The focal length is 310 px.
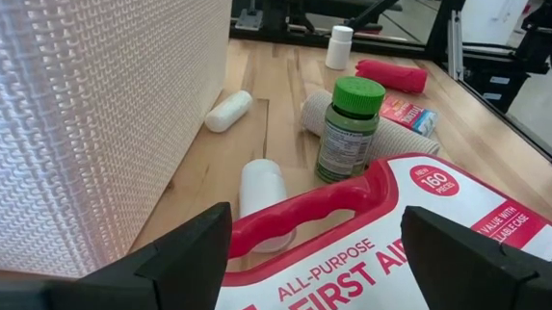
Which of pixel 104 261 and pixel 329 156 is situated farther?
pixel 329 156

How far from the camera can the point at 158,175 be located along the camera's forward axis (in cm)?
29.5

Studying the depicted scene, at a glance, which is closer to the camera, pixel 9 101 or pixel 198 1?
pixel 9 101

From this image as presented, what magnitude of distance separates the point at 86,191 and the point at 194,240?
13.9 centimetres

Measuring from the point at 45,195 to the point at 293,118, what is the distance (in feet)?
1.20

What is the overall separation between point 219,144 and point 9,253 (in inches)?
9.38

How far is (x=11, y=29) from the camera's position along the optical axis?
0.12 metres

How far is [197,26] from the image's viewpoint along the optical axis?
0.33m

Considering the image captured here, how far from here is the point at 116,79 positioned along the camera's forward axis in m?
0.19

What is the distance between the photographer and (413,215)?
9.5cm

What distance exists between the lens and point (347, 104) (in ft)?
1.01

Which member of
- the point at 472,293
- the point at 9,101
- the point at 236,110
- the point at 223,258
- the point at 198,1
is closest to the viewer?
the point at 472,293

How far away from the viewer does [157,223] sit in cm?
29.2

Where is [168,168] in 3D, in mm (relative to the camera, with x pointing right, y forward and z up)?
(-109, 320, -14)

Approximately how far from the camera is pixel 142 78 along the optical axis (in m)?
0.22

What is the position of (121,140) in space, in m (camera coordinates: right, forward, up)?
(-0.099, 0.204, 0.009)

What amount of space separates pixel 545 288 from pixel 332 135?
288 millimetres

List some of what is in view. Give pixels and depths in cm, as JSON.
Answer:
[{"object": "green-capped bottle", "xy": [348, 129], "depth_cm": 32.4}]
